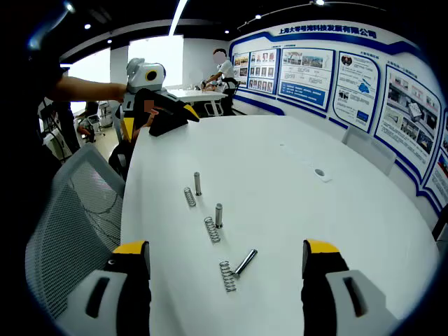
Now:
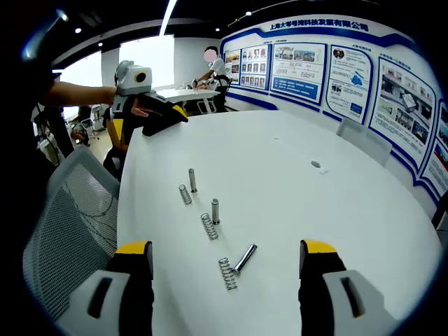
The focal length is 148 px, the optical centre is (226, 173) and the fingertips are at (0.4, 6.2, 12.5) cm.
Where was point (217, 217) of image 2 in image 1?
[220, 221]
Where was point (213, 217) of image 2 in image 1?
[216, 221]
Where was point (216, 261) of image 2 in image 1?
[217, 264]
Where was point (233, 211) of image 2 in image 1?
[236, 214]
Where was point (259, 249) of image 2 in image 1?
[259, 254]
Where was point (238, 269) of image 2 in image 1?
[238, 272]
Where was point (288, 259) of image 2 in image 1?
[287, 263]
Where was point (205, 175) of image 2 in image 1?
[210, 178]
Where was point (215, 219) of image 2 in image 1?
[218, 223]
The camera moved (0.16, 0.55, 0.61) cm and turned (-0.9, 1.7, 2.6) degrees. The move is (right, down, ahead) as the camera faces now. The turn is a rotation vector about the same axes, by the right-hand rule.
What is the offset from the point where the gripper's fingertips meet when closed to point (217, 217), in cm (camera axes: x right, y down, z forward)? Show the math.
In image 1: (220, 221)
Lens distortion: small
With the camera's turn undone = (220, 221) rotated by (0.9, -1.7, -2.6) degrees = (218, 219)
Shift in y = 219 - 217 = 2 px, too small to triangulate
Estimated depth: about 25.1 cm
Right of the camera: about -1.6 cm
Down from the camera: about 7.7 cm
From the fingertips = (right, down, depth) - fingertips = (-1.6, 7.7, 25.1) - (0.4, 6.2, 12.5) = (-2.0, 1.5, 12.6) cm
If I closed now, would that point be between the fingertips? no
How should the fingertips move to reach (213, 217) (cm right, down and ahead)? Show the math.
In image 1: (216, 221)
Lens distortion: small
With the camera's turn undone = (216, 221) rotated by (0.9, -1.7, -2.6) degrees = (214, 219)
Shift in y = 219 - 217 = 2 px, too small to triangulate
Estimated depth: about 25.2 cm
Right of the camera: about -2.2 cm
Down from the camera: about 7.7 cm
From the fingertips = (right, down, depth) - fingertips = (-2.2, 7.7, 25.2) - (0.4, 6.2, 12.5) = (-2.6, 1.5, 12.7) cm
If I closed now, would that point be between the fingertips? no
